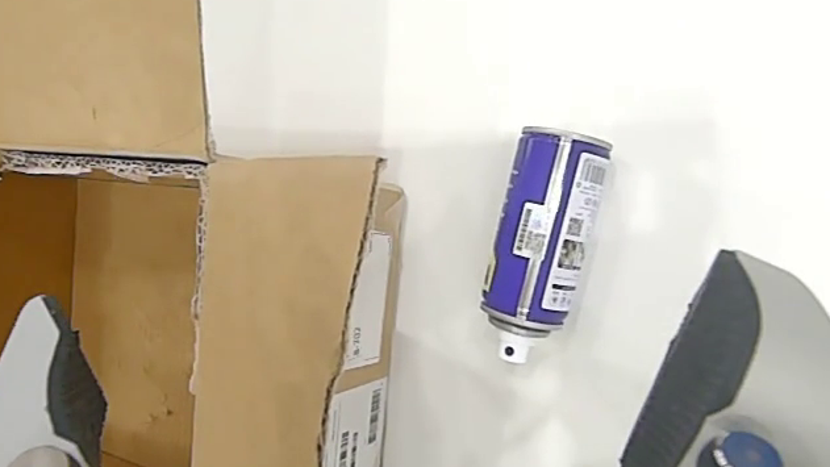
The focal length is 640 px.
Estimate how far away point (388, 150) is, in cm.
38.5
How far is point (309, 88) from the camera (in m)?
0.410
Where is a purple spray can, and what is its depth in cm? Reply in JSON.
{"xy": [549, 250], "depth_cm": 29.8}
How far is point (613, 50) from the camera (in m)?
0.325
